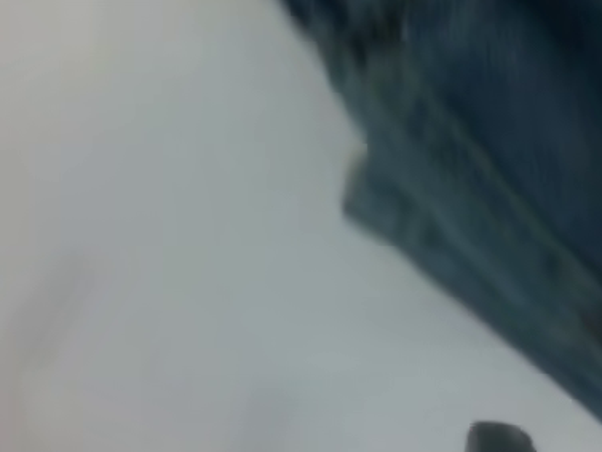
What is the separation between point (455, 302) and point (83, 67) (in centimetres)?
11.6

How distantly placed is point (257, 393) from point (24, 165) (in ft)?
0.30

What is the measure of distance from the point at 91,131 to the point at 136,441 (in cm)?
8.7

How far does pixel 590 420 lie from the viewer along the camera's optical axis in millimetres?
225

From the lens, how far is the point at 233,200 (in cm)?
25.2

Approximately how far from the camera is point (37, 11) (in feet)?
0.87

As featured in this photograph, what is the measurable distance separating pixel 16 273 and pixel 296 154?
0.308 ft

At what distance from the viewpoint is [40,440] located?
28.8 cm

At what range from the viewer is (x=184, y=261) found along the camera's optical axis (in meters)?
0.26

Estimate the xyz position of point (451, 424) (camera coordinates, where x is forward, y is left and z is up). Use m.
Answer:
(0.238, -0.037, -0.049)

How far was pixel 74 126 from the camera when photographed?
26.7 centimetres

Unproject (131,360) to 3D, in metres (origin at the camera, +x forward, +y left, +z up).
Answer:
(0.272, 0.047, -0.037)

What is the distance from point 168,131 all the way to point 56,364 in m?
0.08

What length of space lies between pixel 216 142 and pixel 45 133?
5.2 cm

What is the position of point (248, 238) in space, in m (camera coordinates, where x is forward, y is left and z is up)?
(0.252, 0.014, -0.003)

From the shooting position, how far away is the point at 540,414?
23.0 centimetres

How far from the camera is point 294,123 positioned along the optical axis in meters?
0.24

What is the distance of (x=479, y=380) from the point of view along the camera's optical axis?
0.23 m
